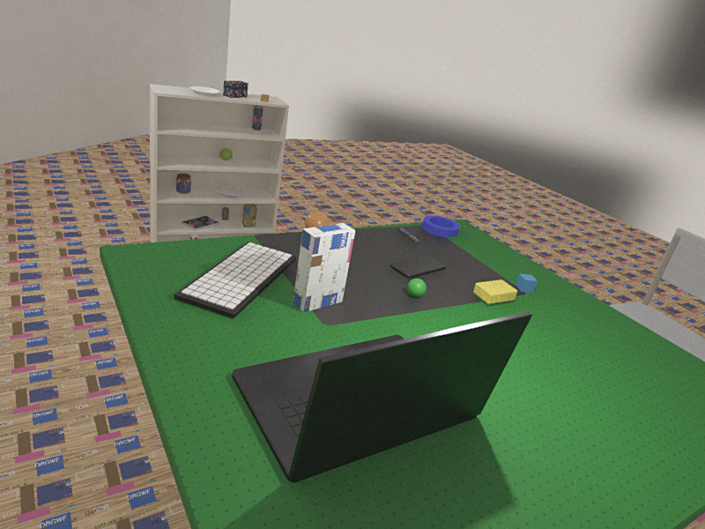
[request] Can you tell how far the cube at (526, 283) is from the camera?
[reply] 128.3cm.
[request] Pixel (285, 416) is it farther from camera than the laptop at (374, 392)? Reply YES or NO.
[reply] YES.
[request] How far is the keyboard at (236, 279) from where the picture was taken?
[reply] 106.9cm.
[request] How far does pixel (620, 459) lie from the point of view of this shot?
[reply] 80.6cm.
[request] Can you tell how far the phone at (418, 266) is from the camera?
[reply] 130.1cm.
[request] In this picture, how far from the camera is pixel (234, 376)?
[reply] 81.0cm.
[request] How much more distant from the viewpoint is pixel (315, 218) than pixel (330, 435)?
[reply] 71.2cm.
